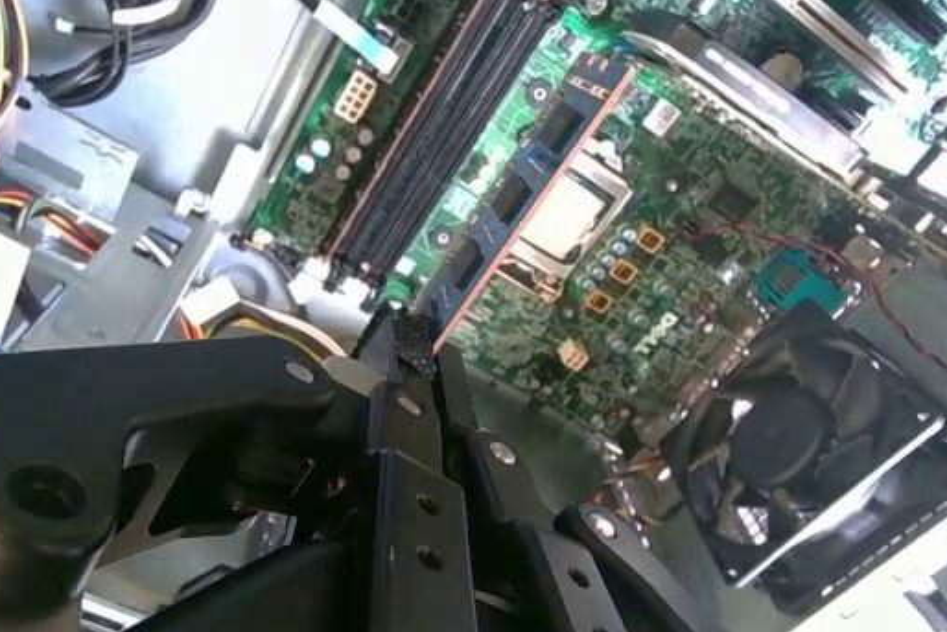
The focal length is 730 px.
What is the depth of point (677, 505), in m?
0.351
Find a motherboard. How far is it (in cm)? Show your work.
Pixel: (601, 251)
Edges: (264, 201), (929, 201)
Size in the image = 929 - 264 = 665 px
Physical size ~ 29.4 cm
Depth = focal length * physical size / size in the image = 730 * 29.4 / 665 = 32.3 cm
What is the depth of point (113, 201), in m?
0.291
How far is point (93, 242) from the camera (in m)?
0.341
